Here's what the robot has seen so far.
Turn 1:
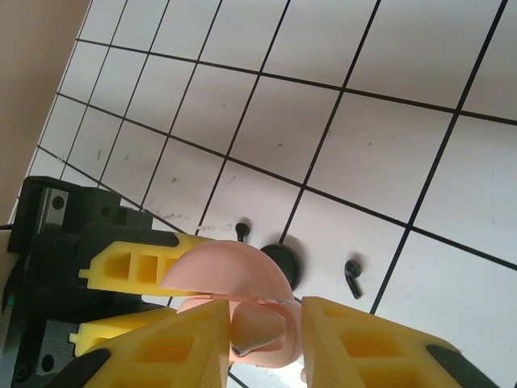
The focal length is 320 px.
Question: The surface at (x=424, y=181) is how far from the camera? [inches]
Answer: 10.2 inches

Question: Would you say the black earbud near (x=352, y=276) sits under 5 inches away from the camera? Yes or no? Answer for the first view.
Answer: no

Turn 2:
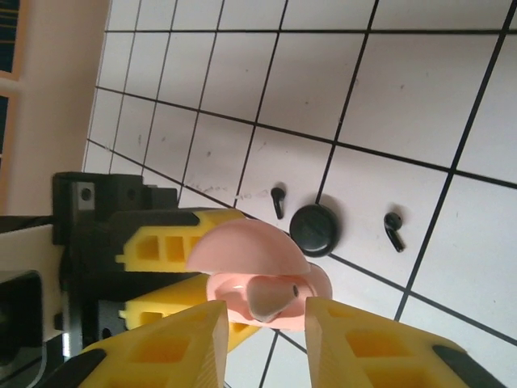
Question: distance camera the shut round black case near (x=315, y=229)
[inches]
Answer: 11.3 inches

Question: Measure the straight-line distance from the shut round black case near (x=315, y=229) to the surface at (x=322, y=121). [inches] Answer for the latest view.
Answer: 4.0 inches

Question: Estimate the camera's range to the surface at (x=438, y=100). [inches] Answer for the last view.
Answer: 9.6 inches

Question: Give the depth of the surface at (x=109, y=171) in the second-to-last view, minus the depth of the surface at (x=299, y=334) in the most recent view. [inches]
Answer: 5.5 inches

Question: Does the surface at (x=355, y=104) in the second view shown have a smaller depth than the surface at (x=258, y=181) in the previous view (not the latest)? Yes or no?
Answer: yes

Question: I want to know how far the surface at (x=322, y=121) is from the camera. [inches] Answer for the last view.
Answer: 12.0 inches

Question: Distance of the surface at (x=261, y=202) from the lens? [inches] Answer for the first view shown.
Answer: 12.9 inches

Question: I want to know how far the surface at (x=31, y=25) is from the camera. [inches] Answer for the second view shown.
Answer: 21.9 inches

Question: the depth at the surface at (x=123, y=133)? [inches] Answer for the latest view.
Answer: 20.9 inches

